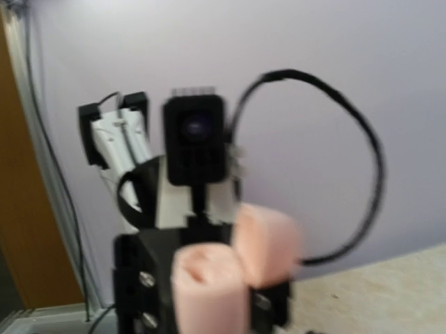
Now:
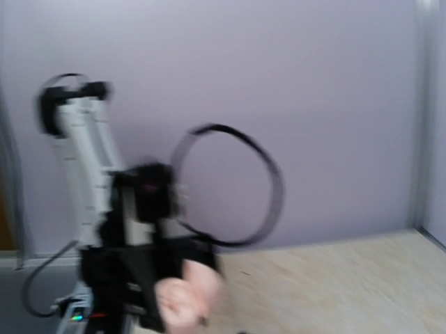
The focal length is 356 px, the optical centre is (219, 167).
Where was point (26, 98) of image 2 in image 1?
[75, 141]
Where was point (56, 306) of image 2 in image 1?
out of view
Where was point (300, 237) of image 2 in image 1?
[392, 248]
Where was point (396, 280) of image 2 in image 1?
out of view
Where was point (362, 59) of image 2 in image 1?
[421, 33]
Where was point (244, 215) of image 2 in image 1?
[325, 231]
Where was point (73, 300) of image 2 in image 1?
out of view
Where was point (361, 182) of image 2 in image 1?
out of view
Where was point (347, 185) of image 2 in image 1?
[436, 178]
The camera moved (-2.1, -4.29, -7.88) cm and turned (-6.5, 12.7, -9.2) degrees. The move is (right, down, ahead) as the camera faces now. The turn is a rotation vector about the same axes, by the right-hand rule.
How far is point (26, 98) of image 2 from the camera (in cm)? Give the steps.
Same point in image 1: (75, 141)
Lens distortion: too large to triangulate
Depth ≈ 71.7 cm
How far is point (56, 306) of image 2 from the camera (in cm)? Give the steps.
Same point in image 1: out of view, so can't triangulate
Depth ≈ 61.8 cm
